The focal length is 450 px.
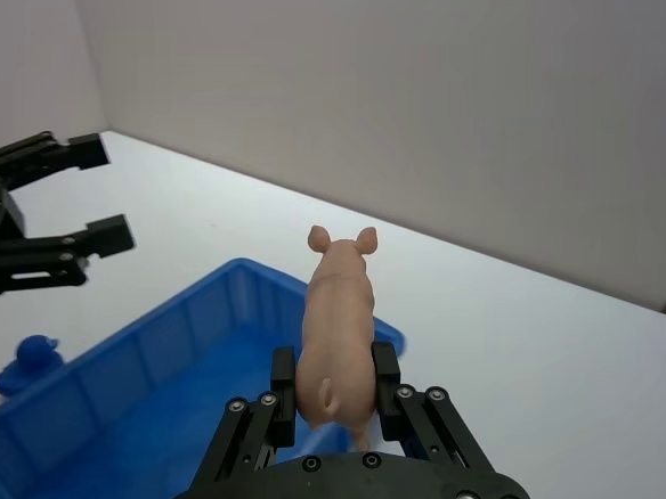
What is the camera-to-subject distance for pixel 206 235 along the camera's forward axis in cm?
57.2

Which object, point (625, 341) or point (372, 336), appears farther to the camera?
point (625, 341)

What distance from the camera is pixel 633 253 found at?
451 millimetres

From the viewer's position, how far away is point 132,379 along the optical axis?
13.59 inches

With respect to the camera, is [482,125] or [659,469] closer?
[659,469]

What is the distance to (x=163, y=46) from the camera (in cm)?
69.2

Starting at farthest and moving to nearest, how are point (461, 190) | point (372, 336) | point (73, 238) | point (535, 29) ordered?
point (461, 190), point (535, 29), point (73, 238), point (372, 336)

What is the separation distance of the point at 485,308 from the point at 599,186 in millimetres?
162

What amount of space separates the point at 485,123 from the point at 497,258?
16.1 cm

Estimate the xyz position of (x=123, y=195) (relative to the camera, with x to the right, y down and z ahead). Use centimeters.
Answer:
(-31.2, -8.1, 65.8)

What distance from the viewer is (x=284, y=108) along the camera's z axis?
616 millimetres

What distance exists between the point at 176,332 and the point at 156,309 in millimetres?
28

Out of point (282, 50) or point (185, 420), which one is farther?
point (282, 50)

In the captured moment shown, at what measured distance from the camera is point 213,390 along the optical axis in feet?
1.215

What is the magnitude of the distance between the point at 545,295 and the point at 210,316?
34.0cm

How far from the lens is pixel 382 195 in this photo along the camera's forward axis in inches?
23.37

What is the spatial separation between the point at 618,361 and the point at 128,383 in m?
0.417

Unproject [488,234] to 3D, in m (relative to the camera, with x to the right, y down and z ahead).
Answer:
(0.183, -0.018, 0.534)

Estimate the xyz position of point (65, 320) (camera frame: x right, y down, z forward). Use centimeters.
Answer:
(-27.3, 7.3, 44.9)

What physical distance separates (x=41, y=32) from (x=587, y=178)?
33.05 inches

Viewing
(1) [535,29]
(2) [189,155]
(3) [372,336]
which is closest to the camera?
(3) [372,336]

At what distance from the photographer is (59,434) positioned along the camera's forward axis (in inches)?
12.13

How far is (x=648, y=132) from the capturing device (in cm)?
39.9
